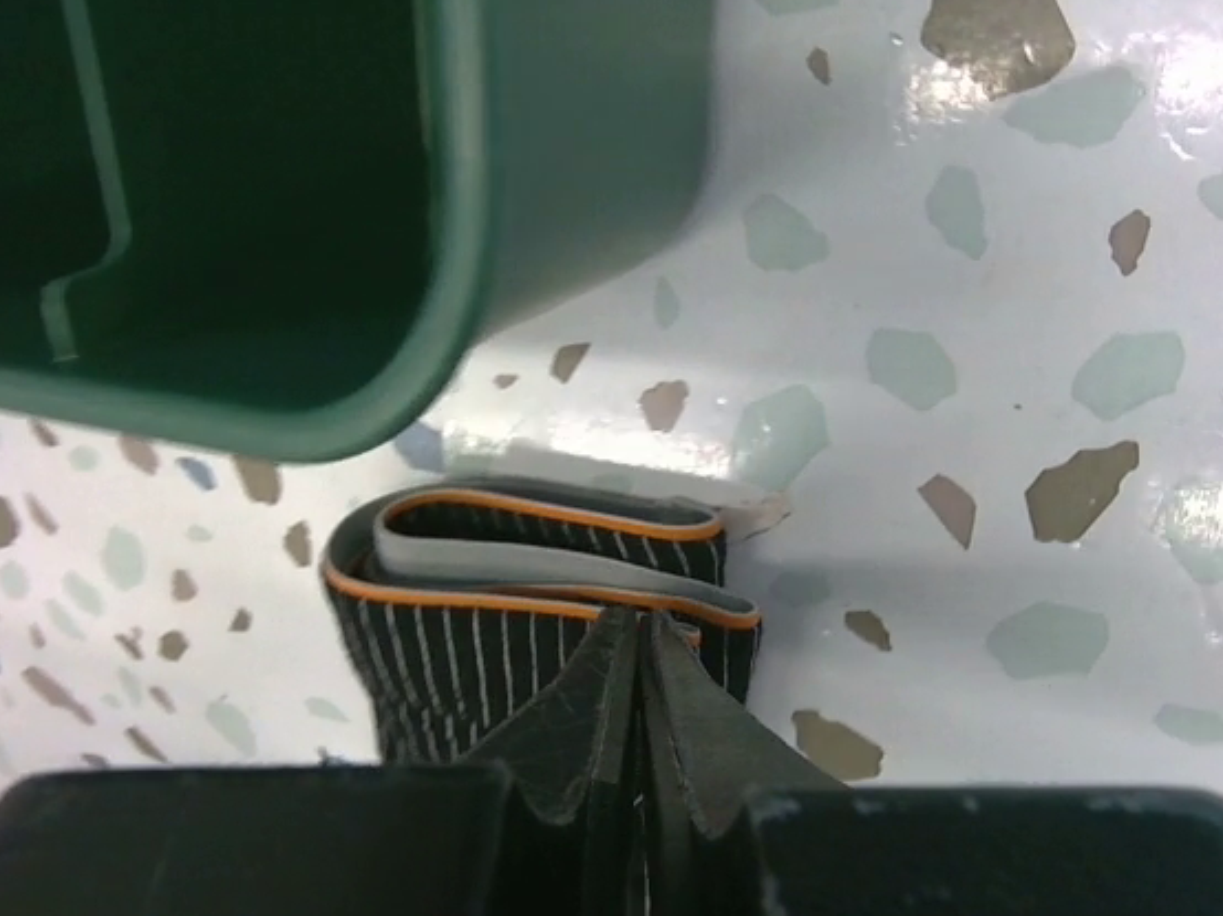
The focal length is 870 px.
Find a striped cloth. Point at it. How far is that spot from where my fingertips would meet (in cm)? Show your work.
Where the fingertips would meet: at (636, 626), depth ≈ 14.9 cm
Striped cloth: at (466, 586), depth ≈ 15.8 cm
Ahead = object depth - fingertip depth = 15.8 - 14.9 = 0.9 cm
Right of the fingertips ≈ -3.1 cm
Down from the fingertips ≈ -0.6 cm
Distance = sqrt(ahead^2 + right^2 + down^2) = sqrt(0.9^2 + (-3.1)^2 + (-0.6)^2) = 3.3 cm
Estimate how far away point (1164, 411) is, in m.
0.130
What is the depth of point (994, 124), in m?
0.126
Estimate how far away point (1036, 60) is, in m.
0.121
